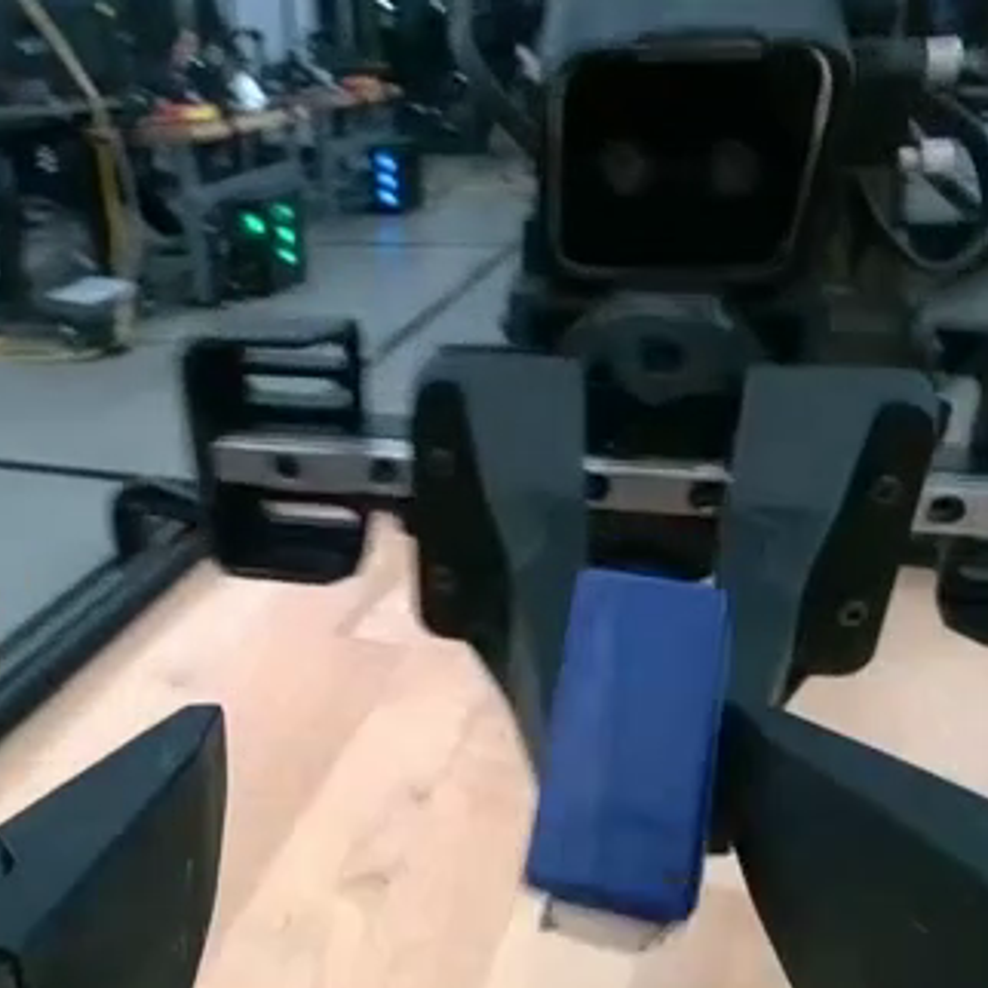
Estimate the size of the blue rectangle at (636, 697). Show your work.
Real size ~ 3.4 cm
Endpoints: (607, 912), (653, 577)
Size in pixels = sqrt((653 - 607)**2 + (912 - 577)**2) = 338 px
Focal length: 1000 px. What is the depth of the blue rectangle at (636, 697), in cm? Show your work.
Distance from the camera = focal length * real size / size in pixels = 1000 * 3.4 / 338 = 10.1 cm
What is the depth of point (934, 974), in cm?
7.1
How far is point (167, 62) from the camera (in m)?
4.325
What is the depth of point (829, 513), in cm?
14.7
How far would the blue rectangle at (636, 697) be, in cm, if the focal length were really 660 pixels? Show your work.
Distance from the camera = focal length * real size / size in pixels = 660 * 3.4 / 338 = 6.6 cm
